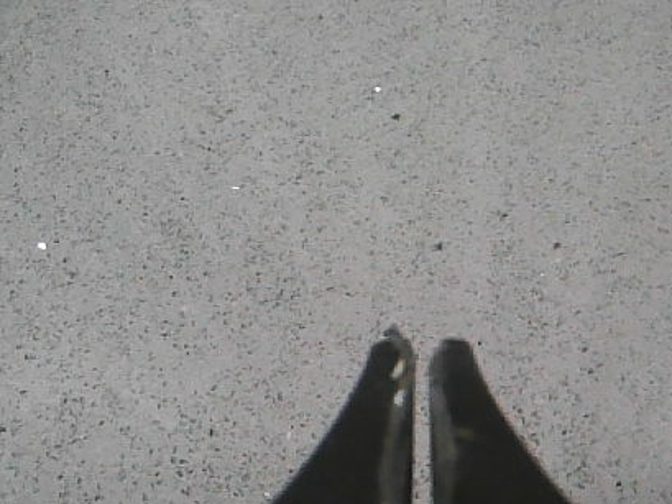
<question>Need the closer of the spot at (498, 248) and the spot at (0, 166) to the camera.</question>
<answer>spot at (498, 248)</answer>
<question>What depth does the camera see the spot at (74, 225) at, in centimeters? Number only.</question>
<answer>46</answer>
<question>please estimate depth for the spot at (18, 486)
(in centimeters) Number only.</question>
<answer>38</answer>
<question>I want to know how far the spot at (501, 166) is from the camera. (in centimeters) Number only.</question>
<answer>44</answer>
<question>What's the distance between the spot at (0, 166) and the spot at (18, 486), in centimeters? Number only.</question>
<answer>19</answer>
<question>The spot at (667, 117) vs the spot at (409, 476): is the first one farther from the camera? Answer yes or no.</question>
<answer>Yes.</answer>
